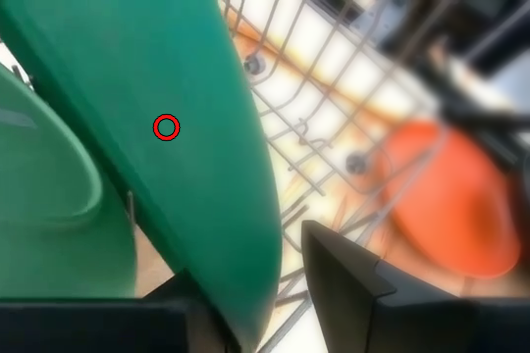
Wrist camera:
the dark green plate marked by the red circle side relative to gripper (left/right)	left
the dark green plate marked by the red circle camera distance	67 millimetres
